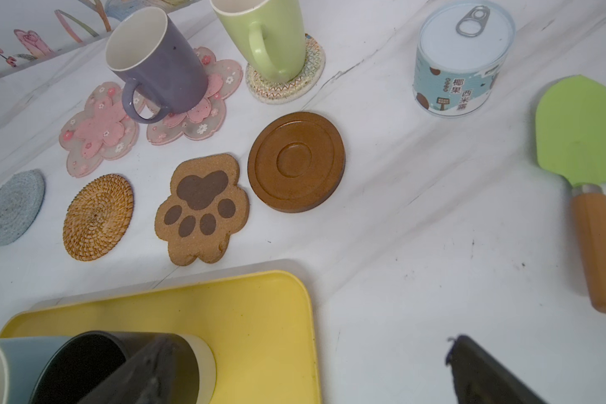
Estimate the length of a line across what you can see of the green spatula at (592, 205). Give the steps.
Real size ≈ 19.2 cm
Edge pixels: (580, 76), (602, 312)
Size in the image = √((602 - 580)² + (312 - 76)²) = 237 px
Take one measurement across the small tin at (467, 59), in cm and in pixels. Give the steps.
Real size ≈ 7.0 cm
Edge pixels: (419, 38), (498, 73)
Size in the image = √((498 - 419)² + (73 - 38)²) = 86 px
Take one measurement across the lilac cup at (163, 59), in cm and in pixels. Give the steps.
Real size ≈ 8.7 cm
Edge pixels: (119, 77), (192, 49)
Size in the image = √((192 - 119)² + (77 - 49)²) = 78 px
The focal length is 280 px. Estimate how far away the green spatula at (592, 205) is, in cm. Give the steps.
Distance from the camera = focal length · real size / size in the image = 280 · 19.2 / 237 = 22.7 cm
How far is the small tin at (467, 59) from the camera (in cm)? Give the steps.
Distance from the camera = focal length · real size / size in the image = 280 · 7.0 / 86 = 22.8 cm
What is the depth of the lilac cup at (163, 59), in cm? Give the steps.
Distance from the camera = focal length · real size / size in the image = 280 · 8.7 / 78 = 31.2 cm
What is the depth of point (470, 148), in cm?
26.7
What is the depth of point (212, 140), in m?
0.36
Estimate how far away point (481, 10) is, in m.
0.24
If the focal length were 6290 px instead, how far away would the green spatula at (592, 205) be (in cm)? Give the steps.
Distance from the camera = focal length · real size / size in the image = 6290 · 19.2 / 237 = 509.6 cm
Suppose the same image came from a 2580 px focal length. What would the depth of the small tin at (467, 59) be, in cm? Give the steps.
Distance from the camera = focal length · real size / size in the image = 2580 · 7.0 / 86 = 210.0 cm
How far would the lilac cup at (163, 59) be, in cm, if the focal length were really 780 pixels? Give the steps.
Distance from the camera = focal length · real size / size in the image = 780 · 8.7 / 78 = 87.0 cm
